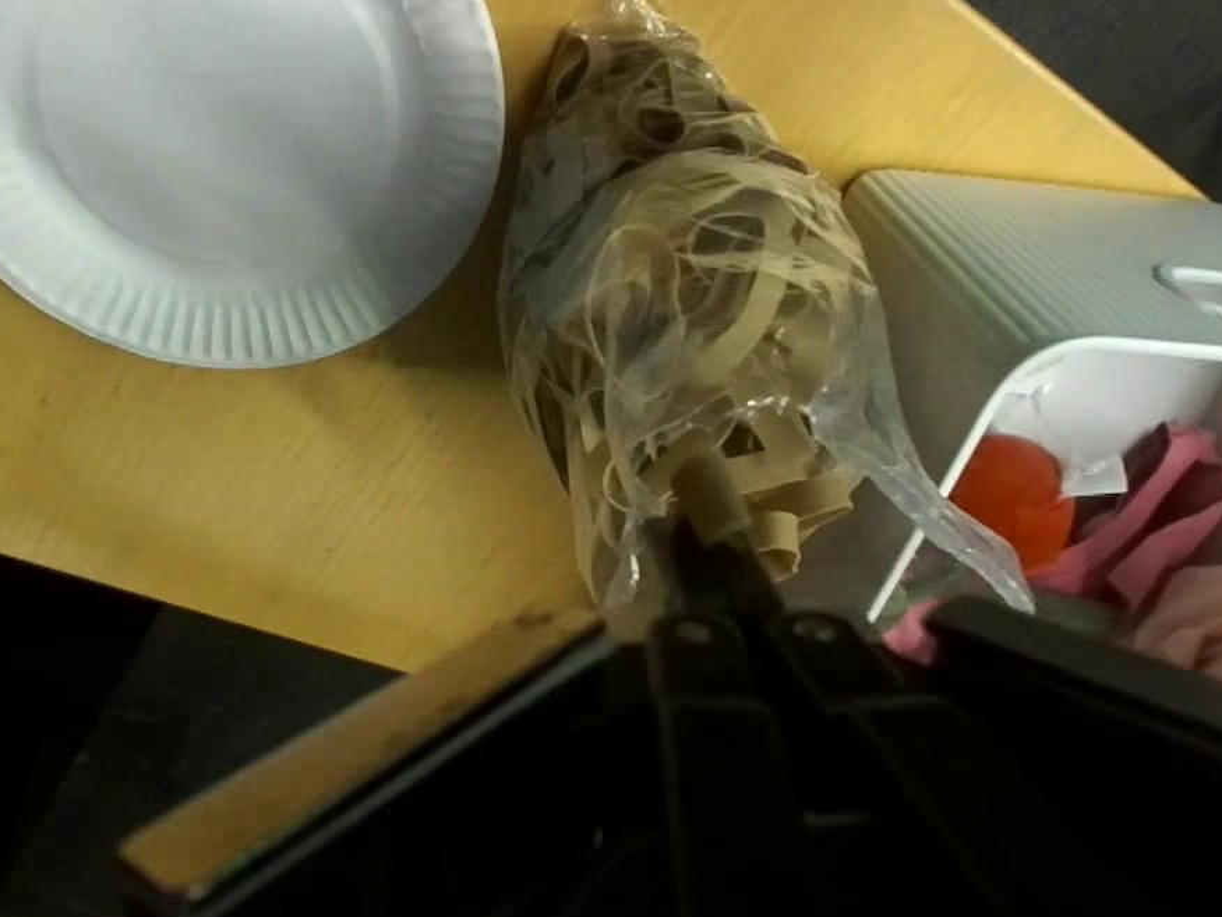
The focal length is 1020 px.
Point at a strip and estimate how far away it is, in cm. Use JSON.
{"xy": [776, 507], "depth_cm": 35.8}
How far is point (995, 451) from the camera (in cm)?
52.8
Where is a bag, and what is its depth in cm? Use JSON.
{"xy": [706, 285], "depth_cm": 30.1}
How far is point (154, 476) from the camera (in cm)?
51.2
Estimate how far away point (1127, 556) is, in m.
0.57
